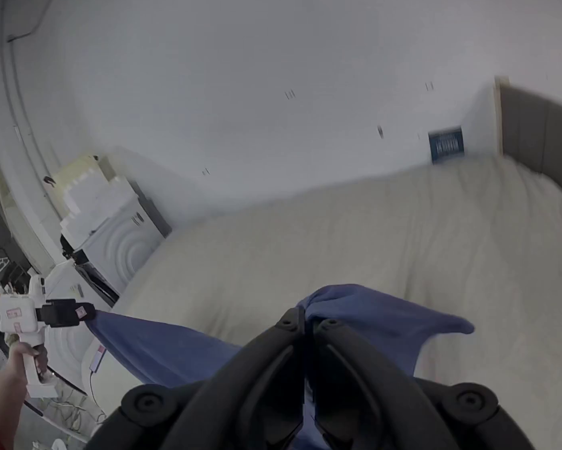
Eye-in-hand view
Comparing pixel 414,238 with pixel 338,87, the nearer to the camera is pixel 414,238.
From the viewpoint of this photo, pixel 379,184 is 35.1 inches away.
The range from the camera to pixel 296,296 is 23.2 inches.
Looking at pixel 213,227 and pixel 315,153, what sits nearer the lens is pixel 315,153.
Measured in 3D, the distance from pixel 213,227 to pixel 338,87 is 35.8 inches.
The camera is separated from pixel 207,82 by 36.6 inches.
